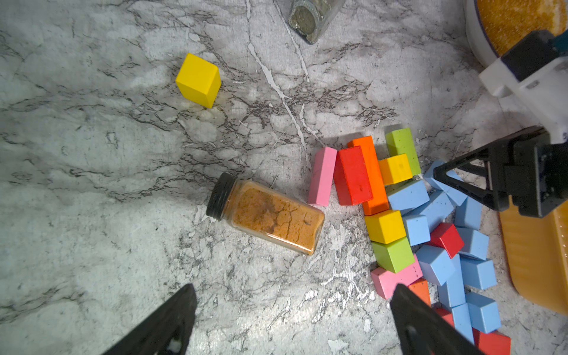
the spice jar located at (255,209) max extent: 10cm
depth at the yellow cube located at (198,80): 18cm
